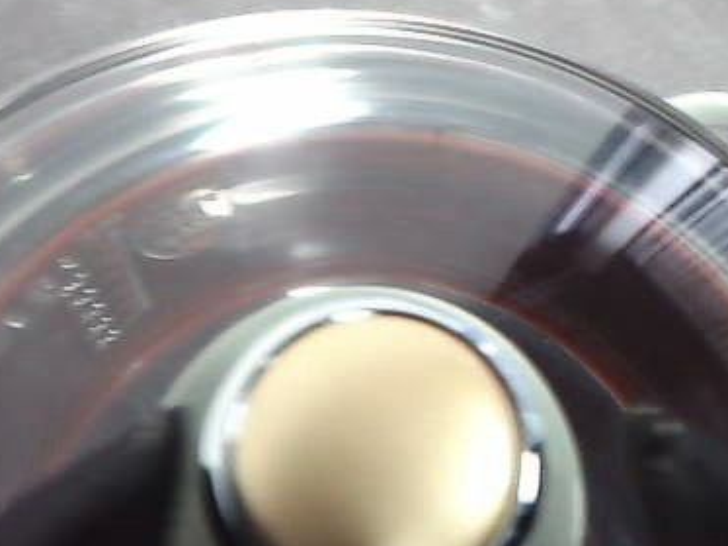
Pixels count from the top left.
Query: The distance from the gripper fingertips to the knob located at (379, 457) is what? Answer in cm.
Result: 1.1 cm
